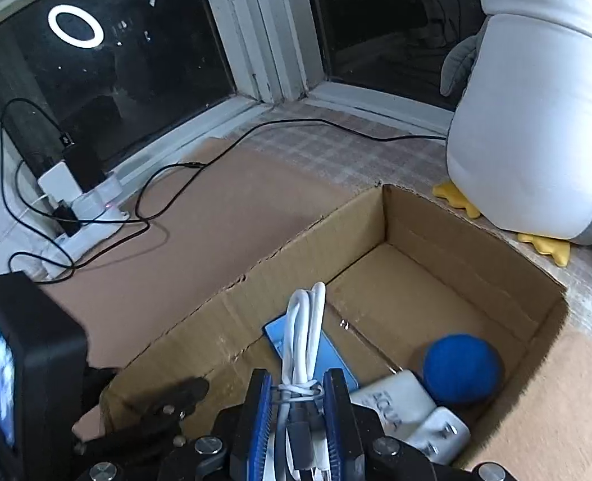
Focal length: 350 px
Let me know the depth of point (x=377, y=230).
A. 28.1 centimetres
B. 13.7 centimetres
A
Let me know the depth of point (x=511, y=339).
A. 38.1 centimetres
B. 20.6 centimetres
B
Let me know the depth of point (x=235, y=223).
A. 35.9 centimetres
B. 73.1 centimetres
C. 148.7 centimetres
A
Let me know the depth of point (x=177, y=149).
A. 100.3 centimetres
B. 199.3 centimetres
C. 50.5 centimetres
C
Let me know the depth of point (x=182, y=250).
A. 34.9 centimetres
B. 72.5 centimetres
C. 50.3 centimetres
A
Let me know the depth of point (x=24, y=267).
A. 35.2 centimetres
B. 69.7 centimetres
A
